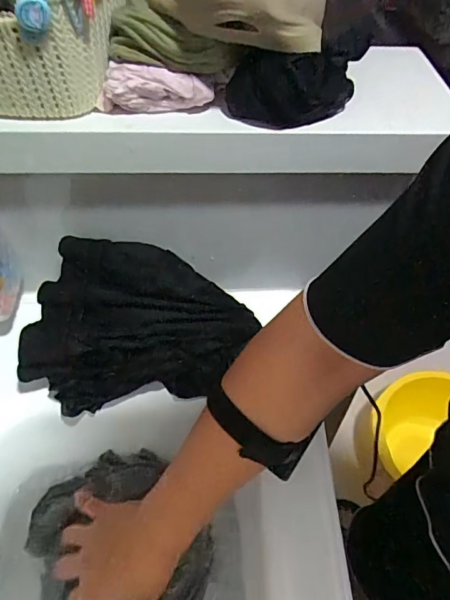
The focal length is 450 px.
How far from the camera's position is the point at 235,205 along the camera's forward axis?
464mm

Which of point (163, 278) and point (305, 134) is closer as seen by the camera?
point (305, 134)

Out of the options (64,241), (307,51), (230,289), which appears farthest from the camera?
(230,289)

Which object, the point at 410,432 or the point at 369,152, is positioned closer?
the point at 369,152

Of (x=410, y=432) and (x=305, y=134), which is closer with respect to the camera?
(x=305, y=134)

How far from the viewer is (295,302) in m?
0.34

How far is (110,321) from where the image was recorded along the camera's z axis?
0.46 metres

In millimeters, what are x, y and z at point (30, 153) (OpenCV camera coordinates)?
(-171, -130, 394)

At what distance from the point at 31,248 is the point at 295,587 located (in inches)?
16.80

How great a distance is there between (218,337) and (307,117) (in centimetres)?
24.1

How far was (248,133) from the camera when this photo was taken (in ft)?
1.26

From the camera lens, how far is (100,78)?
0.38 metres

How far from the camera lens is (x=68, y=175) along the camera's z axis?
16.35 inches

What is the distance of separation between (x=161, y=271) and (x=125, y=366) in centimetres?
10.5

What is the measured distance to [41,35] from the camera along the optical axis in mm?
325

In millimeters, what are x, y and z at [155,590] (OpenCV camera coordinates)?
(-58, 245, 393)

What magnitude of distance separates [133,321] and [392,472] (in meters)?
0.82

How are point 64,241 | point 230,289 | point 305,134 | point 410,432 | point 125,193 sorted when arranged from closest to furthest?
point 305,134, point 125,193, point 64,241, point 230,289, point 410,432

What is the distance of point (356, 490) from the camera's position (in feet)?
3.93

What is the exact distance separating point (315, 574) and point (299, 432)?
14.0cm

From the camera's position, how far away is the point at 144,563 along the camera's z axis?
1.267ft

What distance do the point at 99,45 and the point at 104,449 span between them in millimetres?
418

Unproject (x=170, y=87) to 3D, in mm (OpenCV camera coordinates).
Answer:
(-47, -184, 378)
